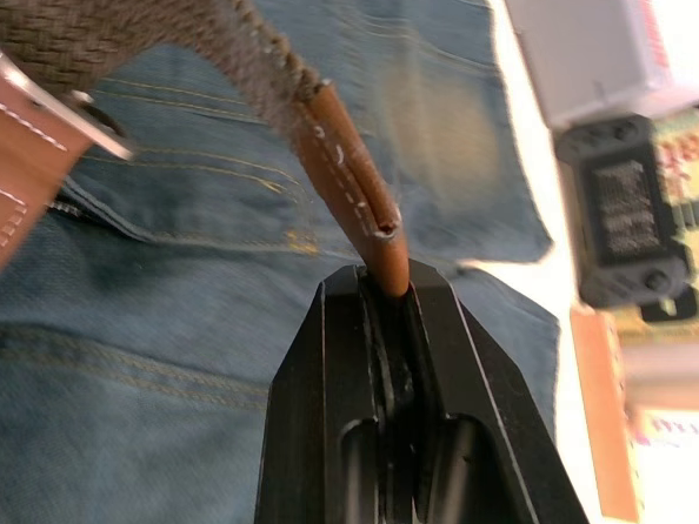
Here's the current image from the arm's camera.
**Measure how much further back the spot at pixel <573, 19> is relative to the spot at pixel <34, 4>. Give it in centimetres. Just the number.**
38.0

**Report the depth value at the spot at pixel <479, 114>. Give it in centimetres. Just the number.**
38.6

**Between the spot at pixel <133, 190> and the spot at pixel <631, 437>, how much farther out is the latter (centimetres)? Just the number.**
30.8

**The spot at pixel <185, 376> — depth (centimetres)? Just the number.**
16.0

